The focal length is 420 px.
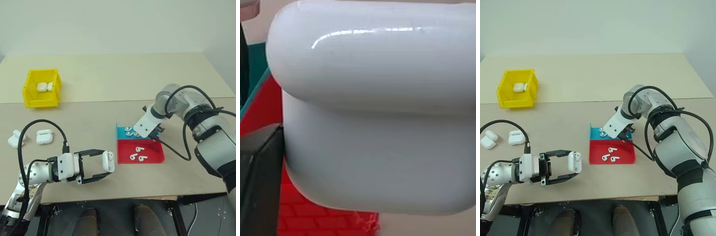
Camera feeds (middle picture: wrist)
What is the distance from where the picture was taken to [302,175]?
0.098m

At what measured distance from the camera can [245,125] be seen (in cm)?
22.4

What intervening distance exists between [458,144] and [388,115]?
1.6 centimetres

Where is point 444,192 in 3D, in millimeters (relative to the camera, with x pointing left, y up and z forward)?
(-19, -17, 94)

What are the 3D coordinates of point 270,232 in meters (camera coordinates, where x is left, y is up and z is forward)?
(0.018, -0.024, 0.086)

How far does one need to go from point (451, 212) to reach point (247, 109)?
157 millimetres

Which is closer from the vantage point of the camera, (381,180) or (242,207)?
(242,207)

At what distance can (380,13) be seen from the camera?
80 millimetres

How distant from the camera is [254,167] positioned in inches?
2.96

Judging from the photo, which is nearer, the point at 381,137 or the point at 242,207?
the point at 242,207

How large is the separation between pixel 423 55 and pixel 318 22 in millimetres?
21

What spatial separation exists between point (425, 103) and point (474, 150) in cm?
1.7

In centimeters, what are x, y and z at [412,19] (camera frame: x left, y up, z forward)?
(-1.0, 1.9, 7.9)

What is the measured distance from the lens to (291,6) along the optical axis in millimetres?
83

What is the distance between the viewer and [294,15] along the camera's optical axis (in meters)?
0.081

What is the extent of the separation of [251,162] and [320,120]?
21mm

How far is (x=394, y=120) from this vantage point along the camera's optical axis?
90 millimetres

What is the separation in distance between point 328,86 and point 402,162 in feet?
0.081

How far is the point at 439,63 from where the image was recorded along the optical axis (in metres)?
0.077

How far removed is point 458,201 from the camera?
94 mm
